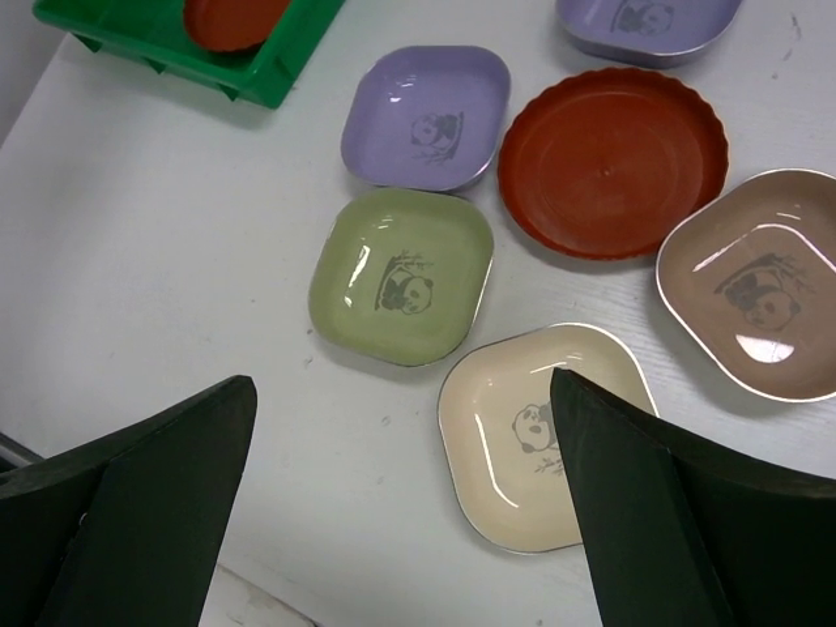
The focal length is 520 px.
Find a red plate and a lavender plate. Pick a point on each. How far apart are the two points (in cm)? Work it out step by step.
Red plate: pixel (610, 157), depth ≈ 42.5 cm
Lavender plate: pixel (425, 120), depth ≈ 48.4 cm
Gap in the image plane ≈ 16.2 cm
Depth gap = 48.4 - 42.5 = 5.9 cm
Distance = √(gap in the image plane² + depth gap²) = √(16.2² + 5.9²) = 17.2 cm
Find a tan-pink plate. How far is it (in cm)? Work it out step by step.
Pixel: (745, 268)
Edges: (745, 182), (745, 387)
Size in pixels = 387 - 182 = 205 px
True size ≈ 14.3 cm
Distance from the camera = focal length · true size / size in pixels = 520 · 14.3 / 205 = 36.3 cm
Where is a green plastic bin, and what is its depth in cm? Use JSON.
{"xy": [137, 25], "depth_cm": 64.3}
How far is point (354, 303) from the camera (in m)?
0.453
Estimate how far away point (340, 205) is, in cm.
48.6
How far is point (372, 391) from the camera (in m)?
0.427
